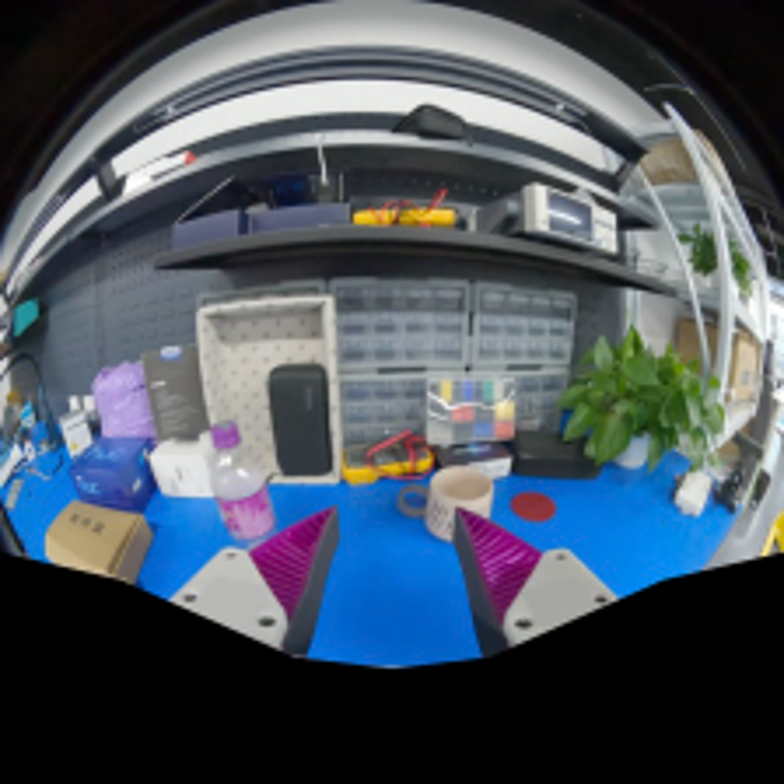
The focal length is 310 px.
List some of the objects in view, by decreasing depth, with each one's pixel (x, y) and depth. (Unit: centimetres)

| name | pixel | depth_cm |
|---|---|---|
| yellow multimeter | [393, 460] | 57.7 |
| black rectangular case | [537, 453] | 54.3 |
| beige pegboard bin | [239, 341] | 54.1 |
| black rectangular case | [299, 404] | 51.6 |
| red round coaster | [537, 505] | 47.9 |
| beige mug | [453, 488] | 47.7 |
| blue box | [316, 215] | 47.3 |
| white box | [180, 467] | 46.4 |
| blue box | [222, 225] | 41.3 |
| plastic bottle | [239, 488] | 25.7 |

